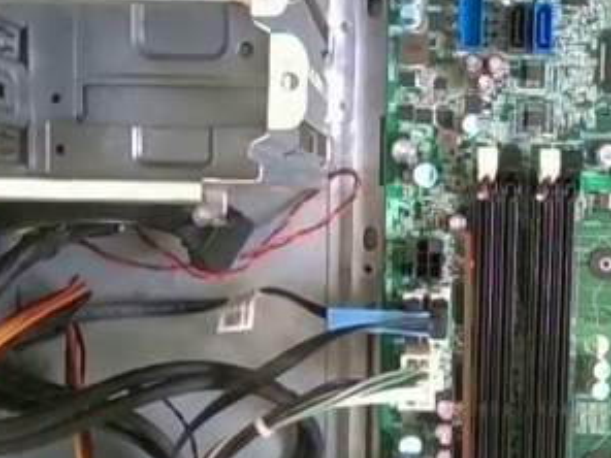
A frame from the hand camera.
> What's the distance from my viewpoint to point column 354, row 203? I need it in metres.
0.304 m.
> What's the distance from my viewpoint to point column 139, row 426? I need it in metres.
0.281 m.
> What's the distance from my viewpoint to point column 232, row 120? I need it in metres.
0.312 m.
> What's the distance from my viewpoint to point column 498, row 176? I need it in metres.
0.281 m.
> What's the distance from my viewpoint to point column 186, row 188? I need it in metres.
0.165 m.
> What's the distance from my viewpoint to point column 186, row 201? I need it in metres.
0.165 m.
